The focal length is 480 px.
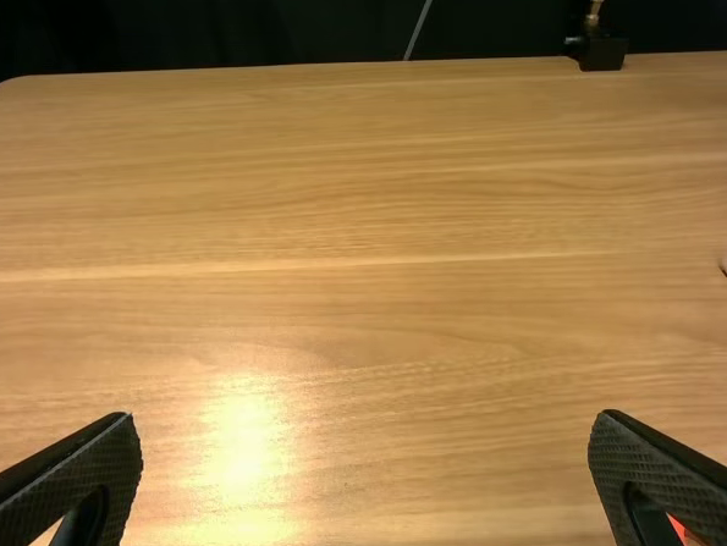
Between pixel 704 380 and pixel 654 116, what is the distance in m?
0.31

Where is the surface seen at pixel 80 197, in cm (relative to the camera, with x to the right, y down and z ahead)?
(-22.5, -6.0, 37.4)

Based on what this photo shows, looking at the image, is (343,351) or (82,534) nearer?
(82,534)

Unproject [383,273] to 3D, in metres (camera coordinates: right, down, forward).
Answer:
(0.012, 0.000, 0.304)

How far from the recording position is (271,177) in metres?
0.39

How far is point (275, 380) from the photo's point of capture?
0.808 feet

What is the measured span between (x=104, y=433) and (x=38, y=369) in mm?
226

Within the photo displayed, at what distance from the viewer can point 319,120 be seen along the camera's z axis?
1.509 ft

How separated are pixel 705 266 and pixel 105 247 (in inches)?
15.63

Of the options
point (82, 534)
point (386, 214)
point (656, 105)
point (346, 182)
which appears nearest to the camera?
point (82, 534)

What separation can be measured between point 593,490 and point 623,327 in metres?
0.10

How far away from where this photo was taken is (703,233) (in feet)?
1.07

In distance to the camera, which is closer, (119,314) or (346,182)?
(119,314)

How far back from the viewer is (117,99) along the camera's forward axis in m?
0.51

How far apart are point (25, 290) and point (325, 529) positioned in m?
0.24

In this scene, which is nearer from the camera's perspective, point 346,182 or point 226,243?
point 226,243

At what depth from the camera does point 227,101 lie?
19.46 inches

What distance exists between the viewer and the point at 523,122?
1.475ft

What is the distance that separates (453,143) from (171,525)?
0.35m

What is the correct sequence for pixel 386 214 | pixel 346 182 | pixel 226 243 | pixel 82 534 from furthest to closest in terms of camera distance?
pixel 346 182
pixel 386 214
pixel 226 243
pixel 82 534

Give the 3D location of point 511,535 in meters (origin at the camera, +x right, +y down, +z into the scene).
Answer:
(0.059, 0.106, 0.190)

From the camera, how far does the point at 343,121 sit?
457 mm

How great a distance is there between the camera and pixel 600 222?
1.105ft
